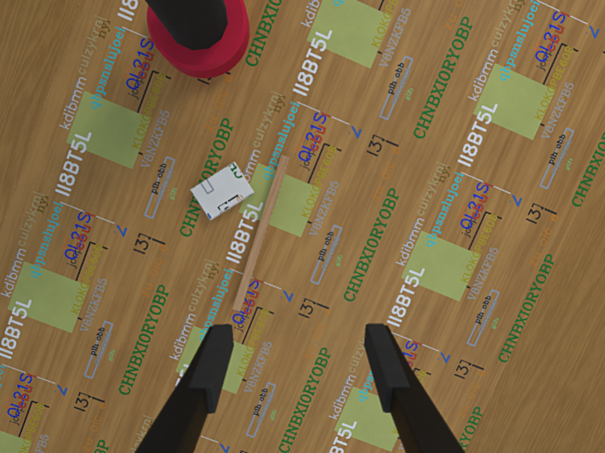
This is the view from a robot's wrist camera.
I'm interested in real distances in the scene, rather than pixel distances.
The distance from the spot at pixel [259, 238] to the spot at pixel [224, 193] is 5.6 centimetres.
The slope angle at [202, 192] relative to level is 0 degrees.
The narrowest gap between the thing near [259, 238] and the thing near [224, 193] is 1.4 centimetres.
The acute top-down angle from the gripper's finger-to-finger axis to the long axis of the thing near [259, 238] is 72 degrees.
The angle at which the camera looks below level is 85 degrees.
